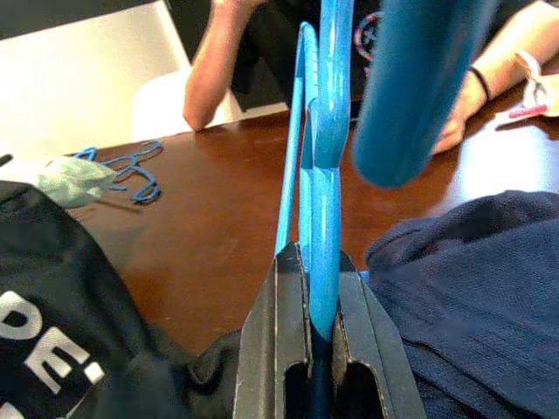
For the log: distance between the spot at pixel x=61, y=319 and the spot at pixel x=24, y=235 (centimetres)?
Looks like 7.9 cm.
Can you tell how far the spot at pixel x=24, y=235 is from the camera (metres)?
0.271 m, roughly.
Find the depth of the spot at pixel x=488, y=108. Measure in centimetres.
It's about 43.4 cm away.
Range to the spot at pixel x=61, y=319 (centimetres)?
That's 23.8 cm.
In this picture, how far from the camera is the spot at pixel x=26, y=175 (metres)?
About 0.355 m.
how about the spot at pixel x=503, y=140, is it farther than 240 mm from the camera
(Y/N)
Y
